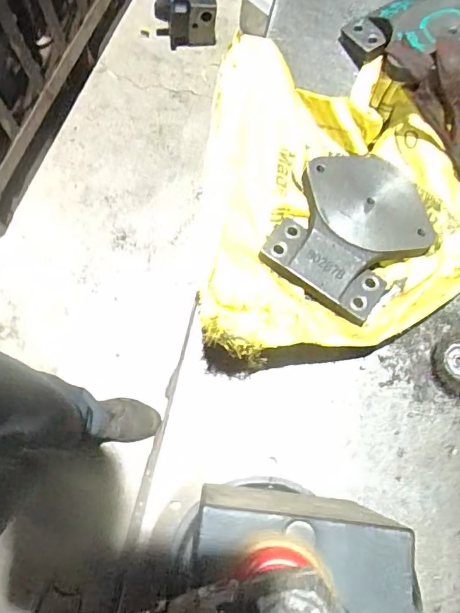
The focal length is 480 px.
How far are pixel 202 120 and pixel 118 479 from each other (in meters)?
1.056

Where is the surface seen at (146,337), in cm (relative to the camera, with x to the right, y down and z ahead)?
(-22.1, 8.3, 126.7)

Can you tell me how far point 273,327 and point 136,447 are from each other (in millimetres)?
862

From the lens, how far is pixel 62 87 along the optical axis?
139.2 cm

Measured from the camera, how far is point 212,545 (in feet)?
1.069

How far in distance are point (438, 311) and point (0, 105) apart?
44.09 inches

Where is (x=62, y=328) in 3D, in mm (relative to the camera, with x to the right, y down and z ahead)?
(-453, 61, 1286)

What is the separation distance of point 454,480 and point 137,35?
1713 mm

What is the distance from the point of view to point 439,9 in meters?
0.570

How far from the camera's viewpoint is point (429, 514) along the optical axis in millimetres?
506

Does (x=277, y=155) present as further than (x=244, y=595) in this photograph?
Yes

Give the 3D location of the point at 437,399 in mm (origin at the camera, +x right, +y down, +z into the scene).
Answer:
(236, 106, 542)

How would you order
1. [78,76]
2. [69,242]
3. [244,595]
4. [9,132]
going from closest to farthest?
[244,595] → [9,132] → [69,242] → [78,76]

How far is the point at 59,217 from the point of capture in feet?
4.434

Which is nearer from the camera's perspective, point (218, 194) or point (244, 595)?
point (244, 595)

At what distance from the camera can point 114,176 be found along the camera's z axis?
142.4 centimetres

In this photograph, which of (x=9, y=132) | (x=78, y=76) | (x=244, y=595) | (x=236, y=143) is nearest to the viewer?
(x=244, y=595)

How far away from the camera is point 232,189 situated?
574 millimetres

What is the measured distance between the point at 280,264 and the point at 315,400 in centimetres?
16.0

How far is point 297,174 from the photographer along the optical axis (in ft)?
1.944

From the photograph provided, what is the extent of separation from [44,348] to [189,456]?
87.5 cm

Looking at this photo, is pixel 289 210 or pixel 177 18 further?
pixel 177 18

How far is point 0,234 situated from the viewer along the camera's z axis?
1339 mm
